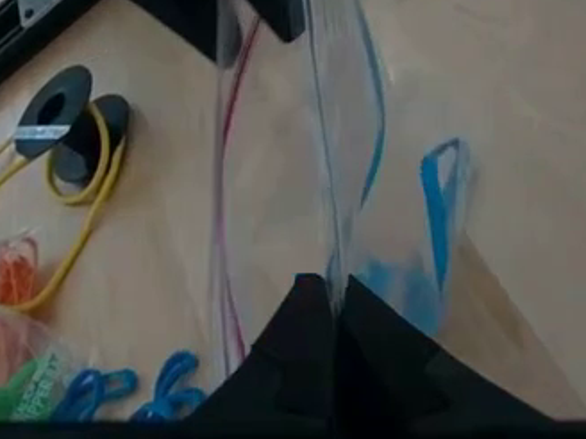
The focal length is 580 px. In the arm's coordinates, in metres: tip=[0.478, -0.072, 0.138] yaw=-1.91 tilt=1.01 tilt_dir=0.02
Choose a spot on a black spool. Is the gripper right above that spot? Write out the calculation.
Black spool: pixel (56, 131)
Where the gripper would land: (495, 424)
Gap right in the picture ≈ -0.207 m
Gap up in the picture ≈ 0.176 m
Picture right, in the arm's axes = (cos(yaw), sin(yaw)) = (cos(-1.91), sin(-1.91)) = (-0.333, -0.943)
Picture up, in the arm's axes = (-sin(yaw), cos(yaw)) = (0.943, -0.333)
Move = gap right × picture right + gap up × picture up = -0.207 × (-0.333, -0.943) + 0.176 × (0.943, -0.333) = (0.235, 0.137) m
New position = tip + move = (0.478, -0.072) + (0.235, 0.137) = (0.713, 0.065) m
Distance to move = √(0.235² + 0.137²) = 0.272 m
Lined up (within 0.02 m)? 0.272 ≥ 0.02, so no
